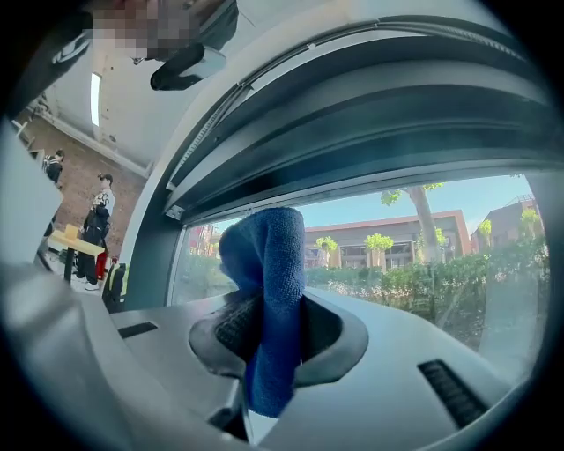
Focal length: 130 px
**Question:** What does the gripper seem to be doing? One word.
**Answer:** Holding

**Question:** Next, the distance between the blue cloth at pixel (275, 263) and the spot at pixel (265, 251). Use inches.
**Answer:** distance from the blue cloth at pixel (275, 263) to the spot at pixel (265, 251) is roughly 0.5 inches

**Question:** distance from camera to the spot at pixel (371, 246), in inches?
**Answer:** The camera sees the spot at pixel (371, 246) at a depth of 5.2 inches.

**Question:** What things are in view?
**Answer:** A blue cloth, gripper jaws, a window, greenery and a building outside, and some people in the background.

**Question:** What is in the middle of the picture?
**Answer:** A blue cloth

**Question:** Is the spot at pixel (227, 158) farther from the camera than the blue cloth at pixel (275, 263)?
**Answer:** Yep.

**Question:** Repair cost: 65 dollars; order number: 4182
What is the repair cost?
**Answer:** The repair cost is 65 dollars.

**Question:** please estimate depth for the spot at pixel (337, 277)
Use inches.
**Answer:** The distance from the camera to the spot at pixel (337, 277) is 5.7 inches.

